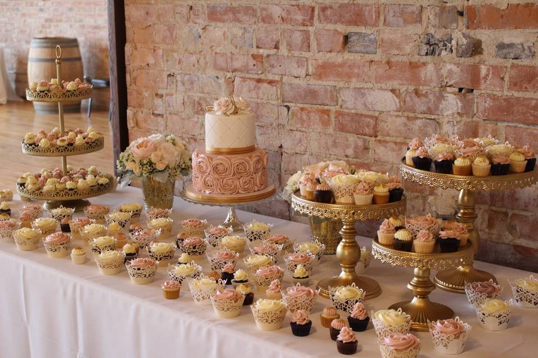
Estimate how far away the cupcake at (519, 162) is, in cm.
290.8
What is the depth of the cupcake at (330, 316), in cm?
278.1
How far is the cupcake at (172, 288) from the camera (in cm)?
296.5
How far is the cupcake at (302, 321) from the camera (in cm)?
272.8
